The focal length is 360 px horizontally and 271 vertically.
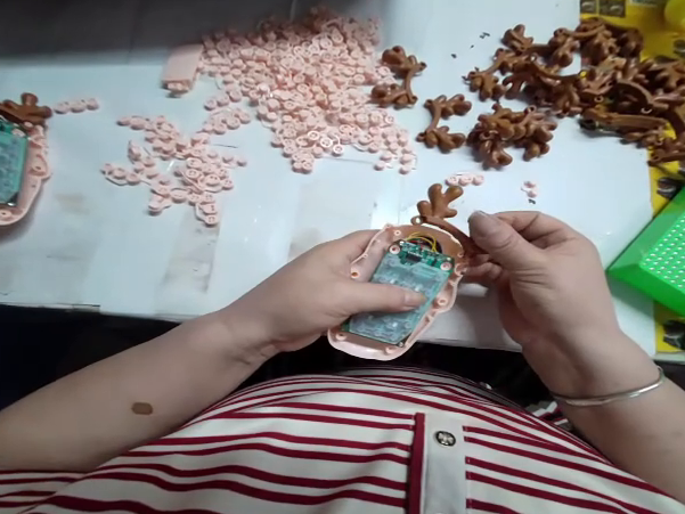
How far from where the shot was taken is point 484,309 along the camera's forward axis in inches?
10.73

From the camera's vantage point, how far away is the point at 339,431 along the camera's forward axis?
0.179 metres

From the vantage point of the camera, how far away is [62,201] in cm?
28.9

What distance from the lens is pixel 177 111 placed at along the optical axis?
314 millimetres

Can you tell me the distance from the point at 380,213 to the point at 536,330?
160mm

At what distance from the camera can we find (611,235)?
0.949 ft

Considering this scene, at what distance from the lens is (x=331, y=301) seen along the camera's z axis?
18.9 centimetres

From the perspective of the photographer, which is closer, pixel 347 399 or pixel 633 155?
pixel 347 399

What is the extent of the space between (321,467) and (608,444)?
167mm

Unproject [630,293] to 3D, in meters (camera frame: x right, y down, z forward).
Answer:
(0.230, 0.039, 0.277)

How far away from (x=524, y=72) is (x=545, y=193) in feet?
0.440

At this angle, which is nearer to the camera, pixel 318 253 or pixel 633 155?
pixel 318 253

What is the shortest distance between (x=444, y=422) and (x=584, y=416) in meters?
0.088

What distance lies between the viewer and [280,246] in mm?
284

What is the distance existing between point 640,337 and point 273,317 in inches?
11.34

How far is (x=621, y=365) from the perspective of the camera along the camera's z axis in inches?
7.24

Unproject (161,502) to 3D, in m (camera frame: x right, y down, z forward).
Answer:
(-0.070, 0.125, 0.133)

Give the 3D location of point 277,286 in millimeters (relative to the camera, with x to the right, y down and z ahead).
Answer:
(-35, 22, 200)

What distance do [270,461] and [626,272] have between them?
0.994ft

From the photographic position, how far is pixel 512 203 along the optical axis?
0.976ft
